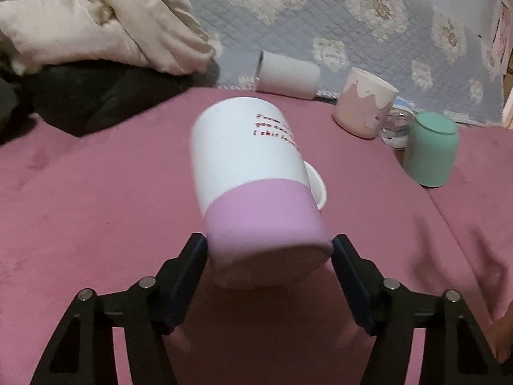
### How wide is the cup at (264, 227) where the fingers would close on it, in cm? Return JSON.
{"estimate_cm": 5.8}

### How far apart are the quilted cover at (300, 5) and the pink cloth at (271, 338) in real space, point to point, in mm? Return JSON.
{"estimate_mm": 592}

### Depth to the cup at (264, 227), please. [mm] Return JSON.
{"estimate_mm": 90}

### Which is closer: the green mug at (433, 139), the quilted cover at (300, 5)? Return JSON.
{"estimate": "green mug"}

